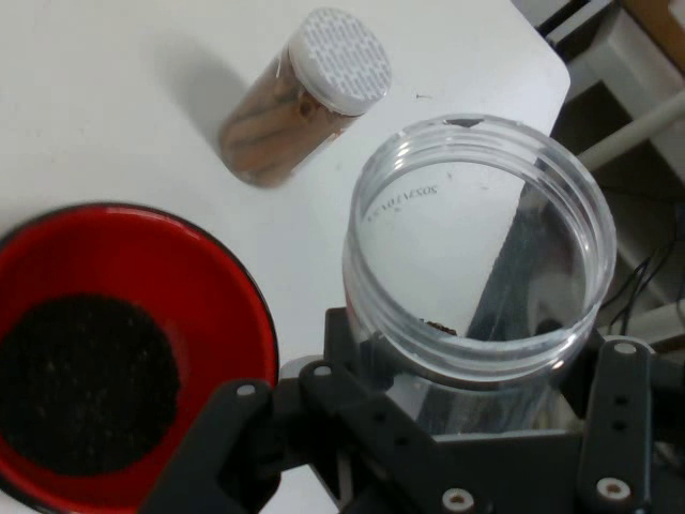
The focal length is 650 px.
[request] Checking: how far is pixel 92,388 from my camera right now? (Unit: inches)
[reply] About 12.9 inches.
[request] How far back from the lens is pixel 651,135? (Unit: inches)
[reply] About 45.5 inches.
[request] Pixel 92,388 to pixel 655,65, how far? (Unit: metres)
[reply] About 1.209 metres.
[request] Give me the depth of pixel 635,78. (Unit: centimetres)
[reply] About 115.2 centimetres.
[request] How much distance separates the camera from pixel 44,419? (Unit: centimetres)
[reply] About 30.9 centimetres.
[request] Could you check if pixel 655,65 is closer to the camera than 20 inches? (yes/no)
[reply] No.
